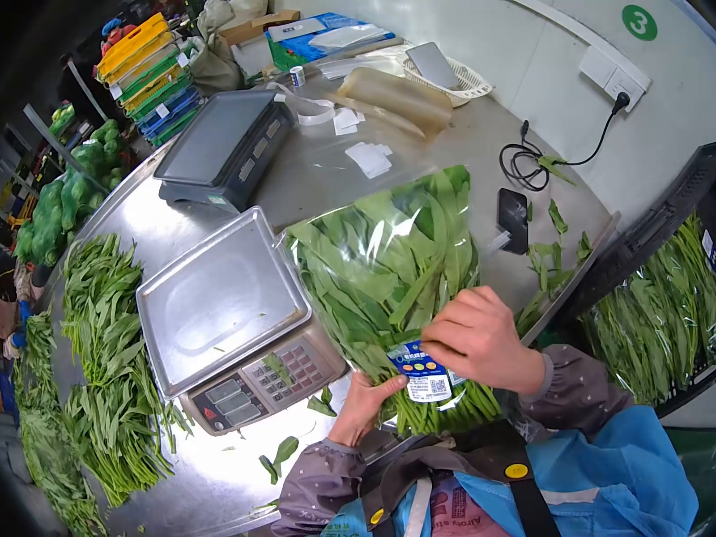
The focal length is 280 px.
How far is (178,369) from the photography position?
15.27 inches

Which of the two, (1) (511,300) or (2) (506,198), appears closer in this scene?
(2) (506,198)

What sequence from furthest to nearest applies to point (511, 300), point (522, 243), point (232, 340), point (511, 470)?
point (511, 300), point (522, 243), point (232, 340), point (511, 470)

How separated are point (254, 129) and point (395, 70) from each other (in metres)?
0.550

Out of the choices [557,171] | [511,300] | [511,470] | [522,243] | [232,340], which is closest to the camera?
[511,470]

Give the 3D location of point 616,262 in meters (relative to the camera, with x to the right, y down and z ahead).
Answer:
(0.561, -0.018, 0.399)

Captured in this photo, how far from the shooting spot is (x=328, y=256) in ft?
0.976

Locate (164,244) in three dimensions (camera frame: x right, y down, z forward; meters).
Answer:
(-0.545, -0.069, 0.631)

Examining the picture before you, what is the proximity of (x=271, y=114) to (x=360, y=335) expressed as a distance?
2.000 ft

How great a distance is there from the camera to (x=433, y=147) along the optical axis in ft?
2.230

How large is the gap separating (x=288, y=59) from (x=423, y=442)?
152.6 centimetres

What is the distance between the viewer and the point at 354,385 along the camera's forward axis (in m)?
0.346

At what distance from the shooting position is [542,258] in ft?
1.757

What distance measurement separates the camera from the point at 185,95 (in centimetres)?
106.8

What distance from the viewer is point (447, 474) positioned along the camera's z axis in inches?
9.04

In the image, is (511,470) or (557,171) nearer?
(511,470)

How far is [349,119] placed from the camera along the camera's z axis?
710 mm

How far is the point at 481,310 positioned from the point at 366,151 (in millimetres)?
548

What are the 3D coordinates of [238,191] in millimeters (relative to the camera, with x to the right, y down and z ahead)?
(-279, -178, 578)

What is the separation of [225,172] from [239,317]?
12.64 inches

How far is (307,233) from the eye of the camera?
12.01 inches

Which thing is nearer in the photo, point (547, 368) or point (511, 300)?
point (547, 368)

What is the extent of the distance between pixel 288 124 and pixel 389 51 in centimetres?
57.1
